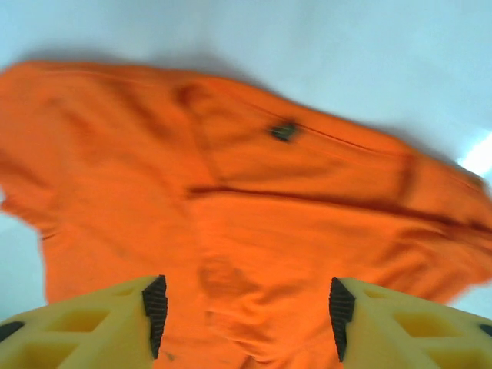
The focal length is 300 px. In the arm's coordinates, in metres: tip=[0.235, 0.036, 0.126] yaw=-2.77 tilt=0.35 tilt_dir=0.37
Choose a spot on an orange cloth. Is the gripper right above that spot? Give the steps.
Orange cloth: pixel (146, 171)
Going straight down, the gripper lands at: (312, 160)
Offset right in the image ≈ -0.129 m
Offset up in the image ≈ -0.027 m
Image right, in the arm's axes = (cos(yaw), sin(yaw)) = (cos(-2.77), sin(-2.77)) = (-0.932, -0.363)
Image up, in the arm's axes = (-sin(yaw), cos(yaw)) = (0.363, -0.932)
Move = offset right × image right + offset up × image up = -0.129 × (-0.932, -0.363) + (-0.027) × (0.363, -0.932) = (0.110, 0.072) m
Target = tip + move = (0.235, 0.036) + (0.110, 0.072) = (0.345, 0.108) m
Distance to move = √(0.110² + 0.072²) = 0.131 m
Lined up (within 0.02 m)? 0.131 ≥ 0.02, so no
